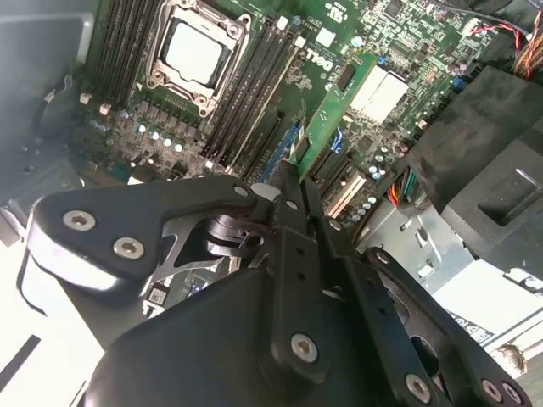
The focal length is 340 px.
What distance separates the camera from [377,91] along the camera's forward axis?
0.30m

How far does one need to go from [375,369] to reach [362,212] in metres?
0.30

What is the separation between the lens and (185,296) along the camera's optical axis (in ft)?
0.95

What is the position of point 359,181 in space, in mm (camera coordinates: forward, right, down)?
(340, 90, -20)

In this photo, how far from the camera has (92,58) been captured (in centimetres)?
31.6

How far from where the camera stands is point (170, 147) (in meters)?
0.36

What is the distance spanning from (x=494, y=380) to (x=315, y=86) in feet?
0.89

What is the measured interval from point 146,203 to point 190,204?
1.3 cm

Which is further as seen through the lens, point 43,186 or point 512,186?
point 43,186

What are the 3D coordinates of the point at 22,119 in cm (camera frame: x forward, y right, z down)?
(27.5, -20.5, -6.7)

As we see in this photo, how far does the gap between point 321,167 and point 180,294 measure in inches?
7.16

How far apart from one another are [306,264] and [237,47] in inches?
10.22

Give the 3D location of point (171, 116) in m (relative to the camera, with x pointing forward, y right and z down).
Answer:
(0.332, -0.097, -0.084)

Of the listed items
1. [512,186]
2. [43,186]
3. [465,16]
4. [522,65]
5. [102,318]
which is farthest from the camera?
[43,186]

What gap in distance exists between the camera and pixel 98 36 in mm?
305

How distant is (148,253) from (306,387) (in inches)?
1.69

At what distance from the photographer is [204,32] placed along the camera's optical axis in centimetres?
29.0

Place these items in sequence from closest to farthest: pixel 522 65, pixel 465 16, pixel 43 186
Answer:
pixel 522 65
pixel 465 16
pixel 43 186

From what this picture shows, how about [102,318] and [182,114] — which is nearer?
[102,318]

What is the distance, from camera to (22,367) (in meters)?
1.31

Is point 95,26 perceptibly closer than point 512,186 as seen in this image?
No

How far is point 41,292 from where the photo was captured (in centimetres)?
7.4

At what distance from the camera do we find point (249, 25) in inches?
11.32
